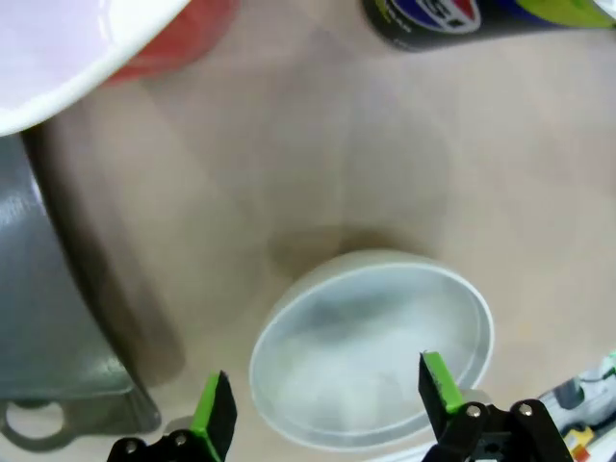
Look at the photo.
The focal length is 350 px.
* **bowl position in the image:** (371, 337)
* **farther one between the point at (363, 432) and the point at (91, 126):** The point at (363, 432).
